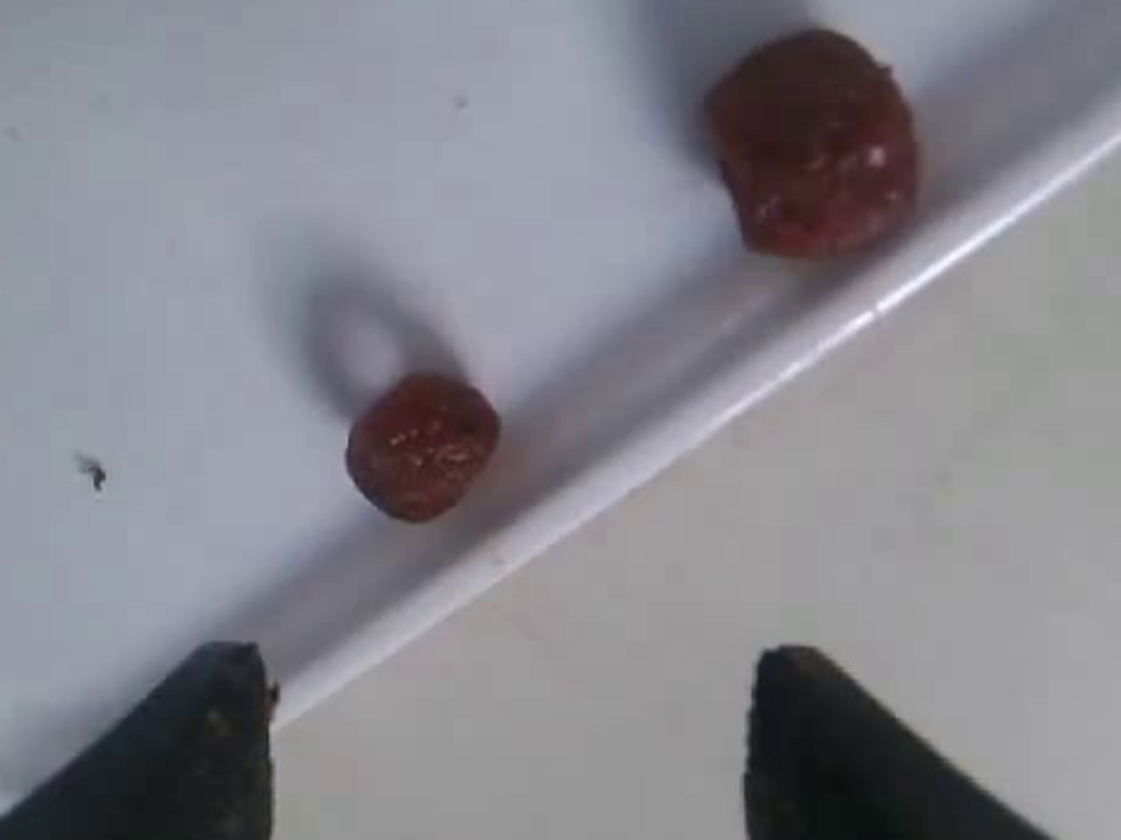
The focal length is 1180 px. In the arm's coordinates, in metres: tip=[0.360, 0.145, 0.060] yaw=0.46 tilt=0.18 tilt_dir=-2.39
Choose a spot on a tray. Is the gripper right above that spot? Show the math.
Tray: pixel (130, 166)
Going straight down, the gripper lands at: (574, 443)
Gap right in the picture ≈ -0.071 m
Gap up in the picture ≈ 0.036 m
Picture right, in the arm's axes = (cos(yaw), sin(yaw)) = (cos(0.46), sin(0.46)) = (0.896, 0.444)
Picture up, in the arm's axes = (-sin(yaw), cos(yaw)) = (-0.444, 0.896)
Move = gap right × picture right + gap up × picture up = -0.071 × (0.896, 0.444) + 0.036 × (-0.444, 0.896) = (-0.080, 0.001) m
Goal = tip + move = (0.360, 0.145) + (-0.080, 0.001) = (0.280, 0.146) m
Length of the move = √((-0.080)² + 0.001²) = 0.080 m
Lined up (within 0.02 m)? 0.080 ≥ 0.02, so no
